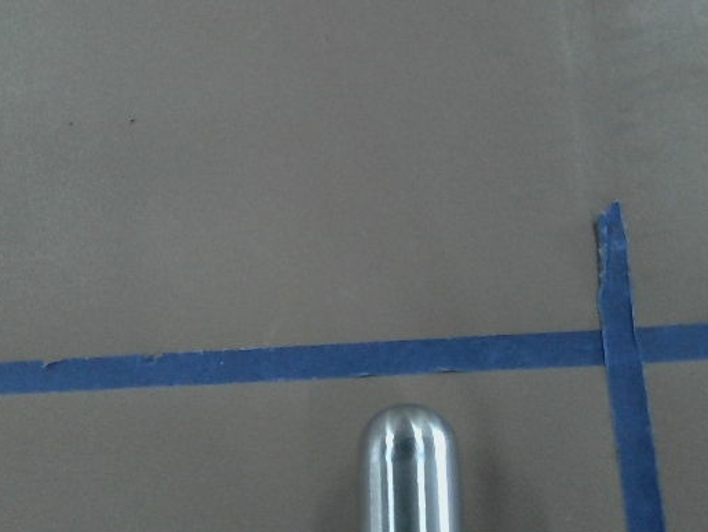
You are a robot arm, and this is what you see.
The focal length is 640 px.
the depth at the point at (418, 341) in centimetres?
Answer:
18.1cm
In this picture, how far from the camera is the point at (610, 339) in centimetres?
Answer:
17.4cm
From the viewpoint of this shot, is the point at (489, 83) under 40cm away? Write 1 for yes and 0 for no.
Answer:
1
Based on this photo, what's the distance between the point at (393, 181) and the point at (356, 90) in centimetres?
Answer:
3.3cm
